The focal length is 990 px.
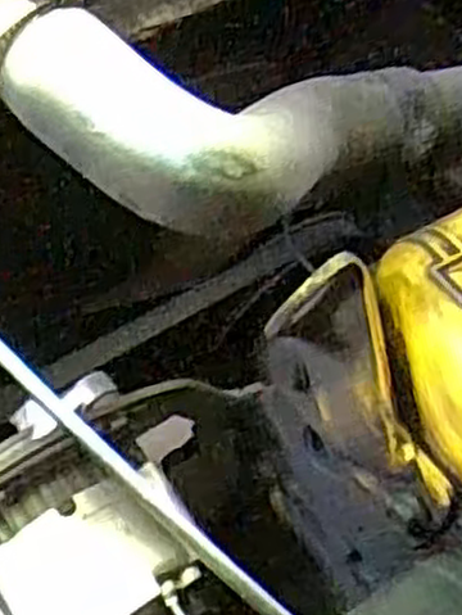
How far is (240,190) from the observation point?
0.394 metres

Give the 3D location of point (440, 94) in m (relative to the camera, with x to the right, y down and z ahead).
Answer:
(0.104, -0.107, 0.512)

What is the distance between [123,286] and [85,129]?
0.224m

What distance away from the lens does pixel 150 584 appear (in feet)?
1.556

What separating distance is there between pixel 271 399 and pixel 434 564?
130 millimetres

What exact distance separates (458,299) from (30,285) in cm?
25.0

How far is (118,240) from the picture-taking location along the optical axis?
1.858 ft

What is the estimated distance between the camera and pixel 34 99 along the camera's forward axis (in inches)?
14.60

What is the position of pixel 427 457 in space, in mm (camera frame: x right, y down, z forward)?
(88, 68, 459)

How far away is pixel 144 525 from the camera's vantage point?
490 millimetres

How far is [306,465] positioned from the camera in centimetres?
55.2

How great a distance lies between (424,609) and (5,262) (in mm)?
285

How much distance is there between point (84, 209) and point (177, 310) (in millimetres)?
86

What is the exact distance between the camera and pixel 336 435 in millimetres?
485

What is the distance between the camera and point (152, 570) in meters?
0.477

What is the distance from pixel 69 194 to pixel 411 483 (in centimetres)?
23.4

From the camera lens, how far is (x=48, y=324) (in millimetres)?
583

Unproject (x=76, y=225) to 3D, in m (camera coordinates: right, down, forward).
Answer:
(-0.087, -0.046, 0.547)
